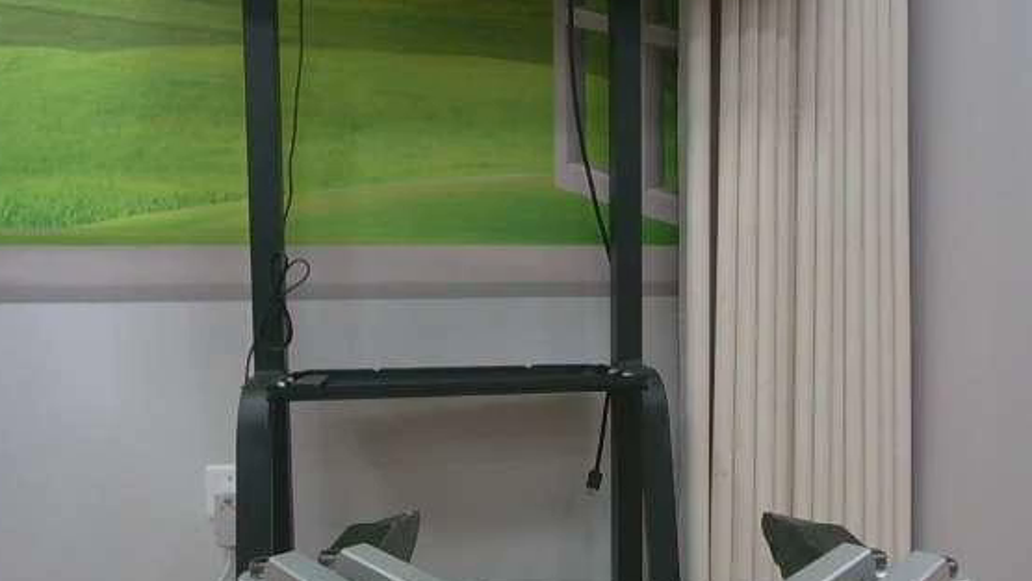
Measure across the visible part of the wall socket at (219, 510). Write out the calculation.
Physical size ~ 12.4 cm
Edge pixels: (219, 464), (219, 544)
Size in the image = 544 - 464 = 80 px
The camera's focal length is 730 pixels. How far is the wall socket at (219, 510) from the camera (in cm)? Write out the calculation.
Distance = focal length * physical size / size in the image = 730 * 12.4 / 80 = 113.2 cm
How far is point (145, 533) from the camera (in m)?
1.10
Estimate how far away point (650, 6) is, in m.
1.17
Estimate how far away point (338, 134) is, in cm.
111.0
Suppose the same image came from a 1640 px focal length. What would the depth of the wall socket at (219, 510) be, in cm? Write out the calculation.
Distance = focal length * physical size / size in the image = 1640 * 12.4 / 80 = 254.2 cm
